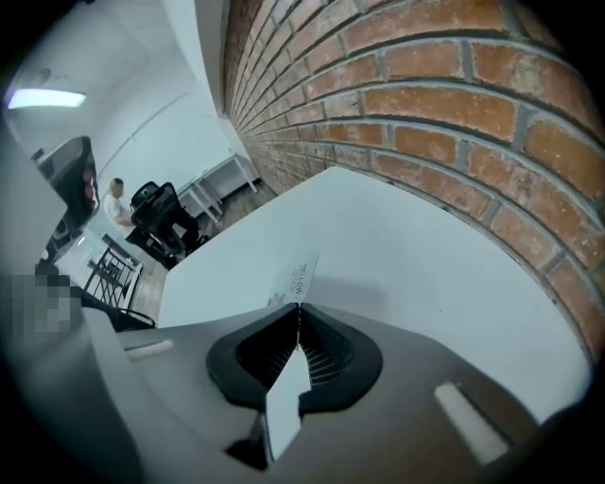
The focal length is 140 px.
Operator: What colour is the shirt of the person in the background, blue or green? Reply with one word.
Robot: White.
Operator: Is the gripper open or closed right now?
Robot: The gripper's tips are closed together.
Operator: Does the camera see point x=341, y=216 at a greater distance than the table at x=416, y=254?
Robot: yep
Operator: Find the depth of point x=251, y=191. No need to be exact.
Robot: 2447mm
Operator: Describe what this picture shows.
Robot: A fisheye view shows a dark gripper over a white table beside a brick wall, with a piece of white card with print on it at its tips and a person near black office chairs in the background.
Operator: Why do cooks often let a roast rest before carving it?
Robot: Resting helps the meat keep more of its juices when it is cut.
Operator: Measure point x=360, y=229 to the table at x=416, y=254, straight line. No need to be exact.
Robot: 89mm
